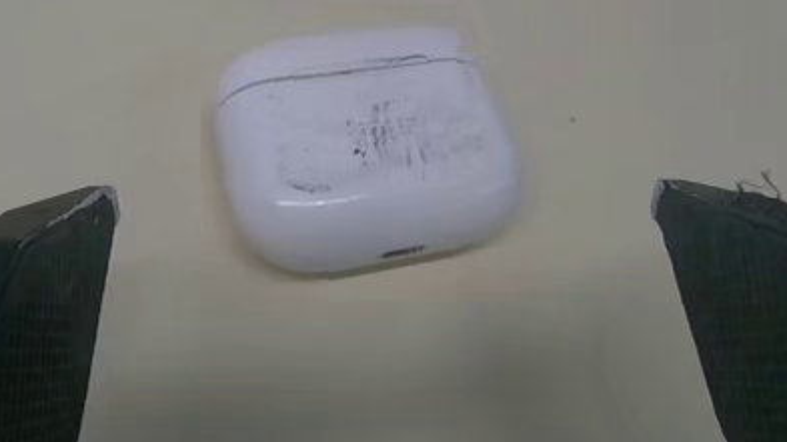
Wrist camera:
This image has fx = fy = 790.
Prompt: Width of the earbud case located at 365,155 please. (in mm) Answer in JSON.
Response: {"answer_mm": 47}

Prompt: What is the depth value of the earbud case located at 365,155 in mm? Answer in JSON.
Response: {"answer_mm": 123}

